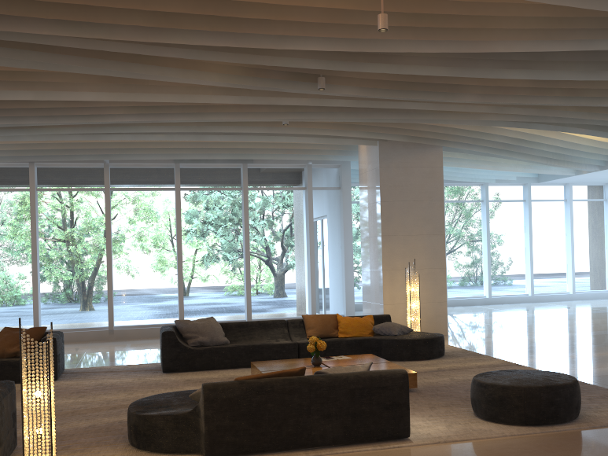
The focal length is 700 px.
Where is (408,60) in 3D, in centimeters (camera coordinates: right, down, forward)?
(114, -181, 760)

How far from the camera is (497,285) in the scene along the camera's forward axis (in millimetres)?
20203

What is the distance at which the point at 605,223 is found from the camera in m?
21.1

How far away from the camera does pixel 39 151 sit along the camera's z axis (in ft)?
43.6

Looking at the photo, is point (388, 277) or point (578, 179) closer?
point (388, 277)

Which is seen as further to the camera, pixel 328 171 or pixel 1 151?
pixel 328 171

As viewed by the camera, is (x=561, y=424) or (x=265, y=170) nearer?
(x=561, y=424)

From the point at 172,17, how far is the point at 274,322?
540 centimetres

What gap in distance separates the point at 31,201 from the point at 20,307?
208cm

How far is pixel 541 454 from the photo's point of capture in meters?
5.12

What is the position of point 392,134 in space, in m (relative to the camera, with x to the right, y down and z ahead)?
(1.52, -1.60, 12.03)

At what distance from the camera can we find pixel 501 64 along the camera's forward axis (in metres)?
7.85

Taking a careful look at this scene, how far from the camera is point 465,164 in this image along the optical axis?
53.3 feet

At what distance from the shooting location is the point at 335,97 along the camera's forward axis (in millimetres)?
9171

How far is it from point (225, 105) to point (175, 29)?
3408mm

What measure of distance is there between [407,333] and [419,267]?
7.87 feet

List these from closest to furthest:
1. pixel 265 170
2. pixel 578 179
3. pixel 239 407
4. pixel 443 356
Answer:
pixel 239 407, pixel 443 356, pixel 265 170, pixel 578 179

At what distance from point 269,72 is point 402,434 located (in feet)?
14.4

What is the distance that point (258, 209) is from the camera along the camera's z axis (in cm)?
1483

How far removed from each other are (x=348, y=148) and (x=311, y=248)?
7.42 feet

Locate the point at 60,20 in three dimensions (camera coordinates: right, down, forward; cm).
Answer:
(-209, -178, 613)

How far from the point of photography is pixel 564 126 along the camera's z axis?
38.0ft

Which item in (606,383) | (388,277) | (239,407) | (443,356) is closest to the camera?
(239,407)
